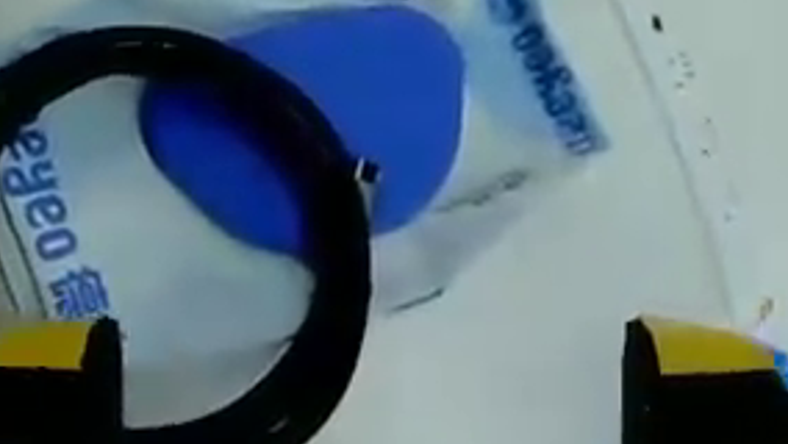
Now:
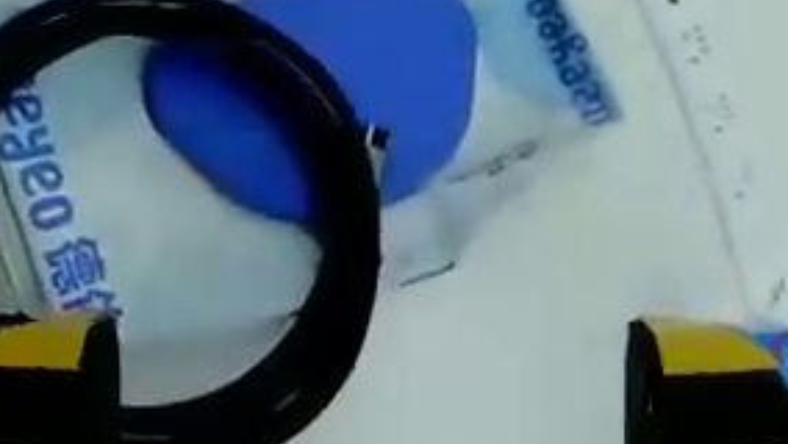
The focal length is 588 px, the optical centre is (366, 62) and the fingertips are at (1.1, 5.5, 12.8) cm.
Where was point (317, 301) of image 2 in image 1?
[310, 327]
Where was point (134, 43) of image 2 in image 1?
[132, 81]
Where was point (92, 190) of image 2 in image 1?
[95, 222]
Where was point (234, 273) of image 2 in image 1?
[230, 301]
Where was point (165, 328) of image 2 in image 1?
[165, 355]
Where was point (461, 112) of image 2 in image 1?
[450, 144]
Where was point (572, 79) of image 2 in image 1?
[558, 110]
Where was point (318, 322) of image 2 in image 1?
[310, 348]
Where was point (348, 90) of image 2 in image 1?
[338, 126]
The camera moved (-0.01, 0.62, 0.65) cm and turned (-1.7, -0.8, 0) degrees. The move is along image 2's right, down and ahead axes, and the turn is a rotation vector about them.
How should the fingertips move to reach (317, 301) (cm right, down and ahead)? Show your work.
Match in image 1: (310, 327)
Lens distortion: too large to triangulate
Estimated depth ≈ 16.0 cm
Right of the camera ≈ -1.4 cm
Down from the camera ≈ 6.9 cm
From the fingertips = (right, down, depth) − fingertips = (-1.4, 6.9, 16.0) − (1.1, 5.5, 12.8) = (-2.5, 1.4, 3.2) cm
Between the fingers? no
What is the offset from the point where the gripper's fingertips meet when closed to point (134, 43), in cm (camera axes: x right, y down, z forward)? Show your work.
Match in image 1: (132, 81)
Lens distortion: too large to triangulate
Estimated depth ≈ 16.3 cm
Right of the camera ≈ -6.8 cm
Down from the camera ≈ -0.6 cm
From the fingertips = (right, down, depth) − fingertips = (-6.8, -0.6, 16.3) − (1.1, 5.5, 12.8) = (-7.9, -6.1, 3.5) cm
Between the fingers? no
